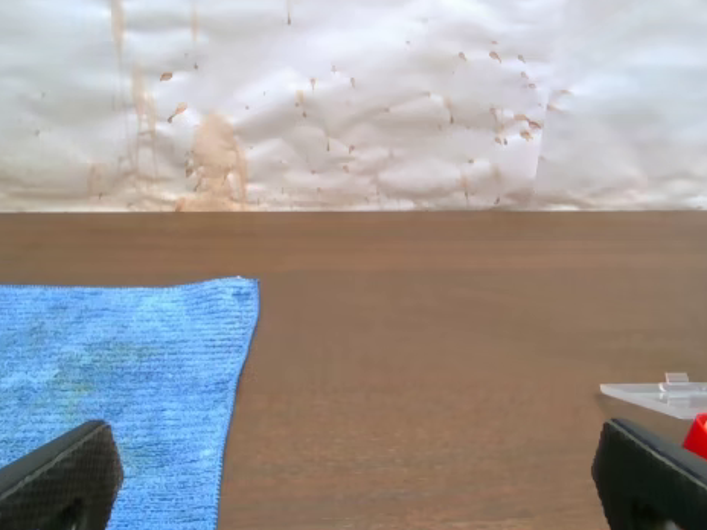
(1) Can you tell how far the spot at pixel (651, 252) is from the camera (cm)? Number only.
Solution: 54.5
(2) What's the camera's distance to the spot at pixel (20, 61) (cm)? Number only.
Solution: 52.1
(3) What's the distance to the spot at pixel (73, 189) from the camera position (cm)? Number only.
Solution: 58.9
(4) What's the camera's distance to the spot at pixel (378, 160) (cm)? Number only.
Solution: 59.9
